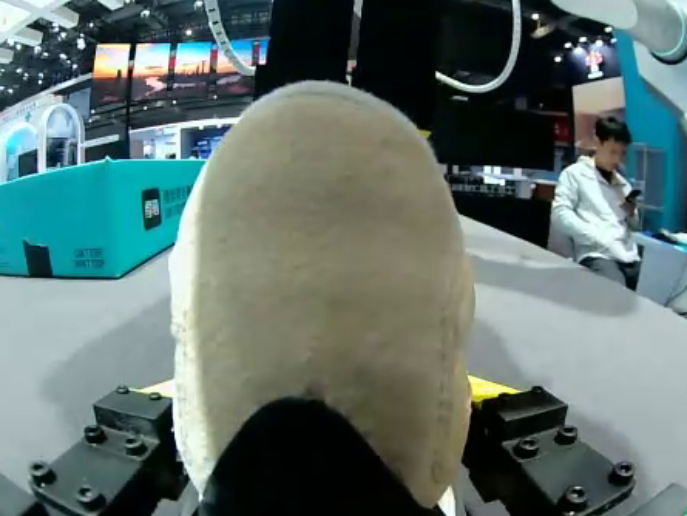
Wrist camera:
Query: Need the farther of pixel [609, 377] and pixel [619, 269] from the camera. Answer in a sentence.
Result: Out of pixel [609, 377] and pixel [619, 269], the one further from the camera is pixel [619, 269].
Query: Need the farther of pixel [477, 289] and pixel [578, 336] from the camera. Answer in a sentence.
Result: Out of pixel [477, 289] and pixel [578, 336], the one further from the camera is pixel [477, 289].
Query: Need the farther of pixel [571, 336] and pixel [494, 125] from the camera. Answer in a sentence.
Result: Out of pixel [571, 336] and pixel [494, 125], the one further from the camera is pixel [494, 125].
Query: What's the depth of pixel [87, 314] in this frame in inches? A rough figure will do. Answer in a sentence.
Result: Pixel [87, 314] lies at roughly 9 inches from the camera.
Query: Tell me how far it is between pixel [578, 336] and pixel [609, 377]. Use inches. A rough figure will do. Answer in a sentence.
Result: A string stretched from pixel [578, 336] to pixel [609, 377] would measure 2 inches.
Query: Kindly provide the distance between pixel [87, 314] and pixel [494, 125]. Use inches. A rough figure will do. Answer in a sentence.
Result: In the real scene, pixel [87, 314] and pixel [494, 125] are separated by 116 inches, point to point.
